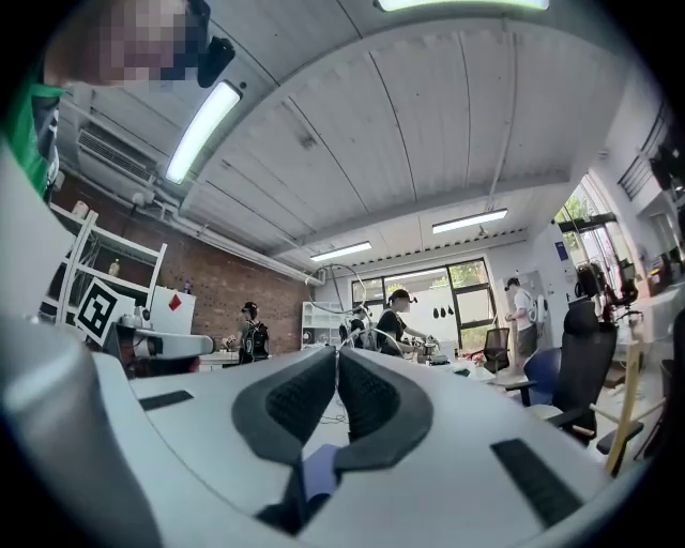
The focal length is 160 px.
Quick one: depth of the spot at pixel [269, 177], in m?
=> 1.77 m, roughly.
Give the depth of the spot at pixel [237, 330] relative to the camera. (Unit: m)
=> Depth: 2.74 m.
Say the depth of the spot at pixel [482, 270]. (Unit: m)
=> It's roughly 3.21 m from the lens.
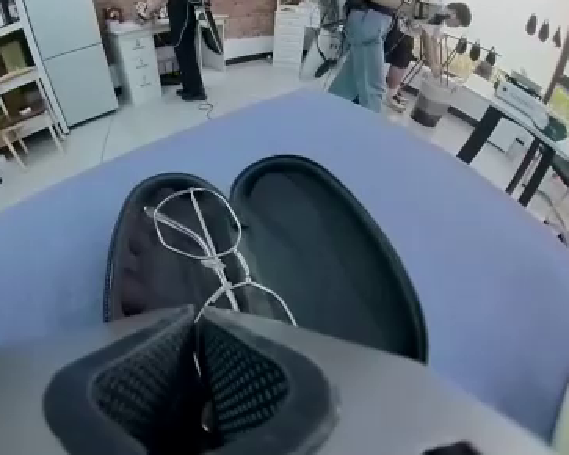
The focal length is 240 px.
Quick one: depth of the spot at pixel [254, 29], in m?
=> 2.94 m, roughly.
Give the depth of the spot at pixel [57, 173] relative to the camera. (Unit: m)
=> Depth: 1.17 m.
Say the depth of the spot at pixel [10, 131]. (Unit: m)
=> It's roughly 0.97 m from the lens.
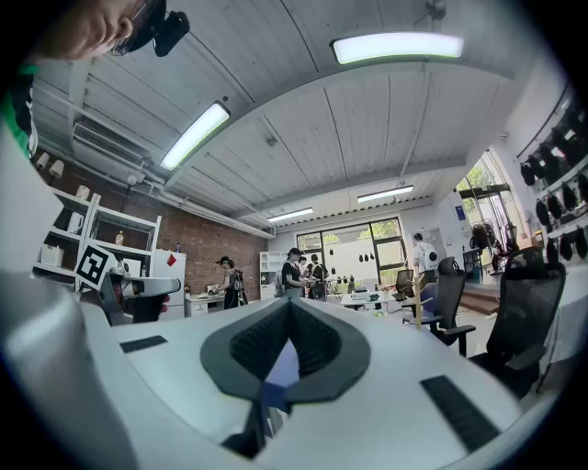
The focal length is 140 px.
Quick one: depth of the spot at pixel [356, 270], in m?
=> 4.20 m, roughly.
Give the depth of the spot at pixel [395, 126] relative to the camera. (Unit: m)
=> Depth: 1.39 m.
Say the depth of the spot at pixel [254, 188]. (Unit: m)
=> It's roughly 2.83 m from the lens.
